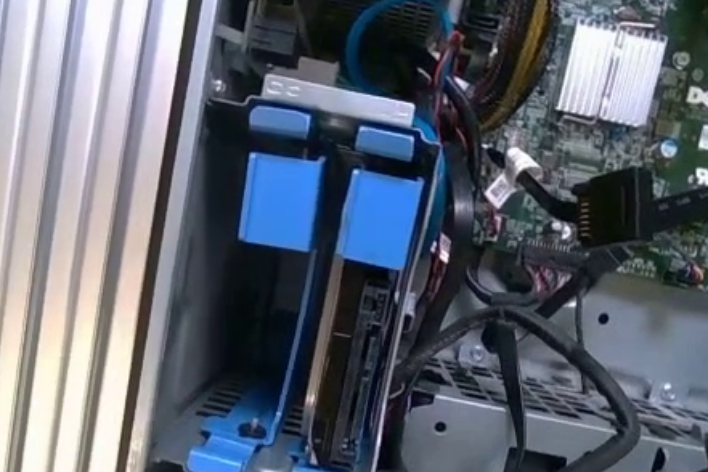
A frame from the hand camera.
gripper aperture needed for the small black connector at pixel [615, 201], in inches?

Approx. 0.6 inches

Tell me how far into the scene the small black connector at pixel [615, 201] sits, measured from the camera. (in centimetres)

Approx. 11.9 centimetres

